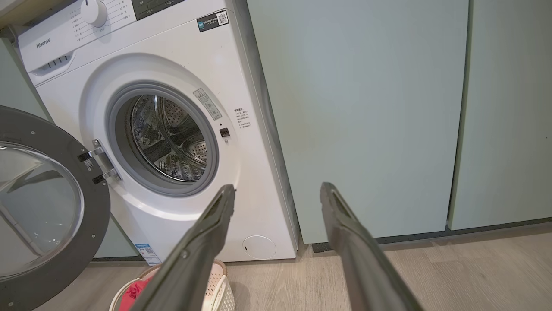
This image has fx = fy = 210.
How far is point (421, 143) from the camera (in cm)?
50.0
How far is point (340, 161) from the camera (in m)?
0.539
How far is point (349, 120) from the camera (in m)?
0.493
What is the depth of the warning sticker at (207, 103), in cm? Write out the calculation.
Actual size ≈ 8.3 cm
Endpoints: (197, 90), (219, 118)
Size in the image = √((219 − 197)² + (118 − 90)²) = 36 px
Depth = focal length × actual size ÷ size in the image = 210 × 8.3 ÷ 36 = 48.4 cm
